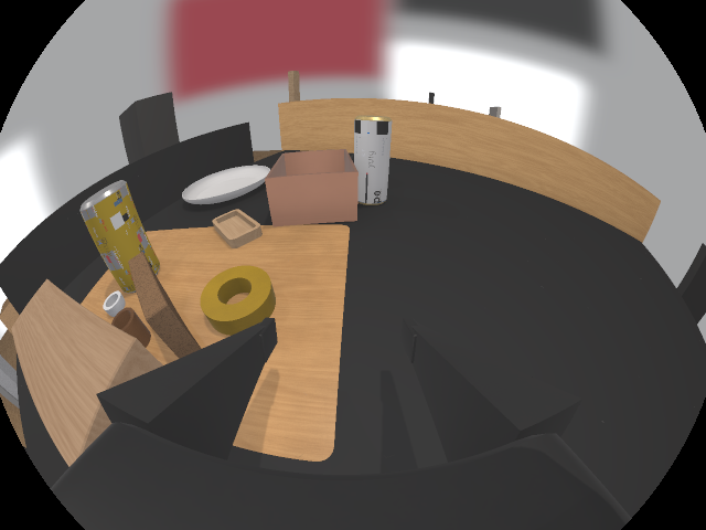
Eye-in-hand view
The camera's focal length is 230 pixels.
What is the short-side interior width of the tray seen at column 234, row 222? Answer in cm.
3.5
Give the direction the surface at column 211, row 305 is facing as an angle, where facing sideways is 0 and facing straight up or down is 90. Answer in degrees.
90
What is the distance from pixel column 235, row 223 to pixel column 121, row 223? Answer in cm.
16.2
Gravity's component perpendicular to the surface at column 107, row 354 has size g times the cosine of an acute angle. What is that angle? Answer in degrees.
0
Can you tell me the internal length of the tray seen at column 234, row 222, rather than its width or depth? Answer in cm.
7.5
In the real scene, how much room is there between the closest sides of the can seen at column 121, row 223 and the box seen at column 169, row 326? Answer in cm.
4.3
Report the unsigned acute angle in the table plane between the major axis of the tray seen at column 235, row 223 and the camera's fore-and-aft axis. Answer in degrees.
47
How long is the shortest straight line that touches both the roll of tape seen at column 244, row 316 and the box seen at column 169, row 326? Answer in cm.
2.0
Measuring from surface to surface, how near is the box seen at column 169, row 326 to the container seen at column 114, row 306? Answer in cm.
5.4
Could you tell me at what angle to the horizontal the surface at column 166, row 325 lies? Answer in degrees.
90
